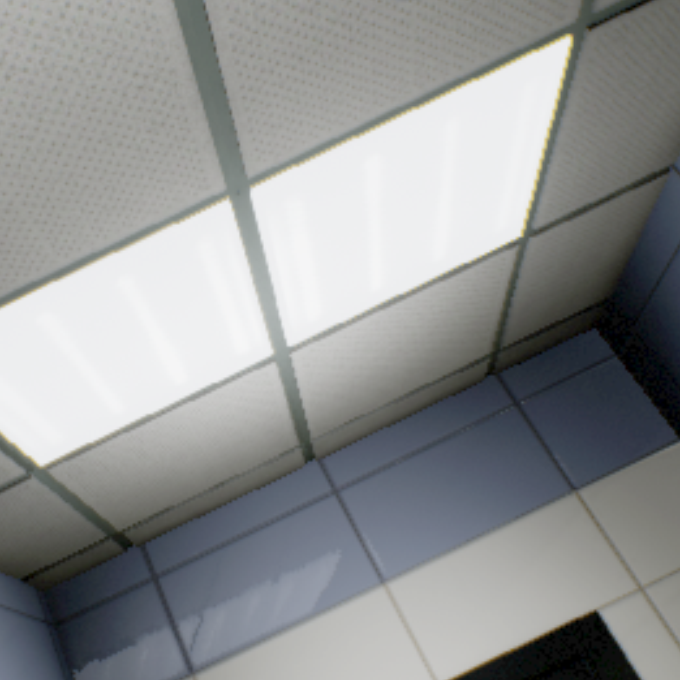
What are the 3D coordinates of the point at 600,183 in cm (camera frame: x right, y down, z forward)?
(89, -54, 317)

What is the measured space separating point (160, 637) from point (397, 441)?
1513mm

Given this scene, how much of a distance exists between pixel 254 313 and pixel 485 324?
1373mm

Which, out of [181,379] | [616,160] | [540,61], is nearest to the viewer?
[540,61]

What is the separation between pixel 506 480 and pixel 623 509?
1.72 feet

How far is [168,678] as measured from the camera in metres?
3.79

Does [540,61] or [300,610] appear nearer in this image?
[540,61]

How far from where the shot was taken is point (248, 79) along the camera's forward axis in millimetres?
1878

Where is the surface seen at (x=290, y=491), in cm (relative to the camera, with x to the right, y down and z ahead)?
(-27, 77, 417)

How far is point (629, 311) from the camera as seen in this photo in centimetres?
412

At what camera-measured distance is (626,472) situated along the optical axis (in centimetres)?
416

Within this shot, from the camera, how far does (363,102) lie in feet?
7.04

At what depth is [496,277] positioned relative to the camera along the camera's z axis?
3.41 meters

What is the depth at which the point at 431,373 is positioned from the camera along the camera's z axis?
3966mm

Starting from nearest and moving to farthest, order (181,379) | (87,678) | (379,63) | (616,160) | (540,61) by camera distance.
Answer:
(379,63), (540,61), (181,379), (616,160), (87,678)

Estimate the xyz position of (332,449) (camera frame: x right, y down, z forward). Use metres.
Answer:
(-0.07, 0.56, 4.21)

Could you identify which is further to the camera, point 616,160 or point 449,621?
point 449,621

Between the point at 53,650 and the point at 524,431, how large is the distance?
8.24 feet

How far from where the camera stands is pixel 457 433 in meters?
4.28

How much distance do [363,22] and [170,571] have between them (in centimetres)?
294

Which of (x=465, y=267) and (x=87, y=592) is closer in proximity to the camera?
(x=465, y=267)

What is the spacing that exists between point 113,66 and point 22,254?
0.55 metres

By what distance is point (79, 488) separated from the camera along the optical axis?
3191mm
